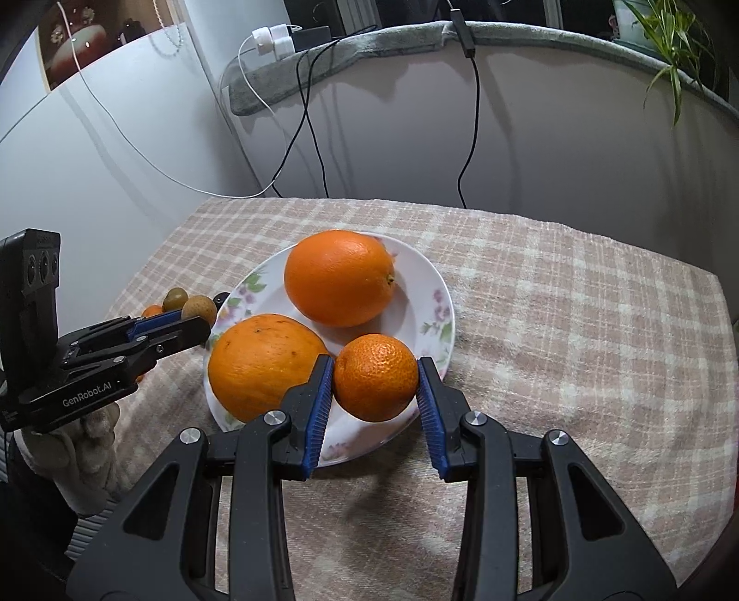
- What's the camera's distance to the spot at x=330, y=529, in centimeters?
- I'd estimate 11.9 cm.
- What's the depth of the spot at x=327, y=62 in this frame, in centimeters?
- Estimated at 31.4 cm.
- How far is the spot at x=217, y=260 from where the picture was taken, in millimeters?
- About 320 mm.
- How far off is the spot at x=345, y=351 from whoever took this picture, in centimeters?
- About 11.2 cm.
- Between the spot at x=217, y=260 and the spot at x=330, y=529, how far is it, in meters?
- Around 0.315 m, point to point.
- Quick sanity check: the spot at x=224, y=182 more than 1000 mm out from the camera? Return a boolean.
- False
